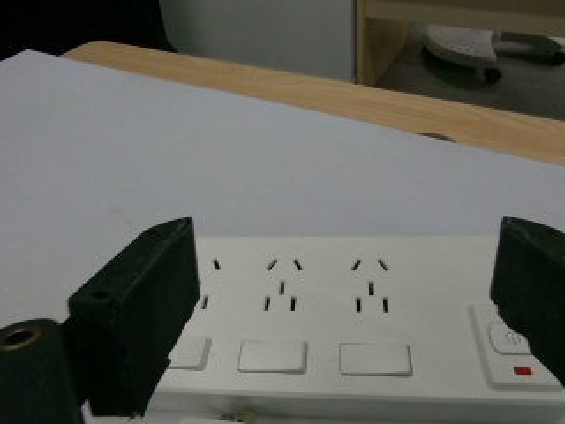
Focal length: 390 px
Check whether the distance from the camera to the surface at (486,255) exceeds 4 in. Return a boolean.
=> True
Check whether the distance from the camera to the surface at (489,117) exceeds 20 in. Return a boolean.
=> False
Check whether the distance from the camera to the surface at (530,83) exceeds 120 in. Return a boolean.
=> False
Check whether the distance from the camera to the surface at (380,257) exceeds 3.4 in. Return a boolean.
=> True
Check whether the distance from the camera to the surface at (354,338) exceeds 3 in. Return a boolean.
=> True
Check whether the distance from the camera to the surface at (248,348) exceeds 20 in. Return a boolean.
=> False
